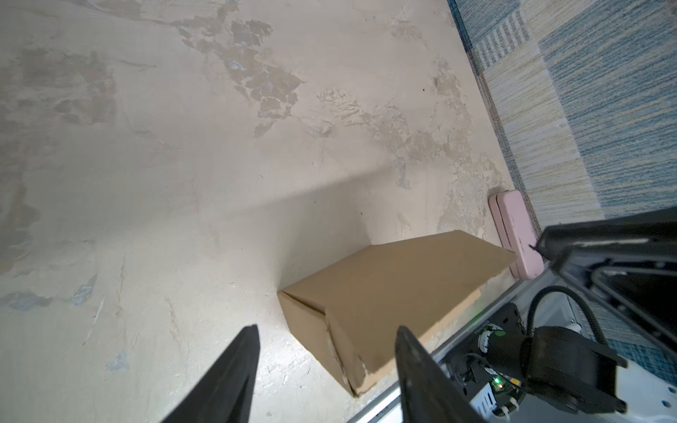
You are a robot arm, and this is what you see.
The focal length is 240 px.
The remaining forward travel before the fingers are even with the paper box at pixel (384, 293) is 3.1 in.
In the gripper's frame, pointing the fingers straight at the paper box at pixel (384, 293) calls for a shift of 1.8 in to the right and 2.3 in down.
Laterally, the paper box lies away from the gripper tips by 1.8 in to the right.
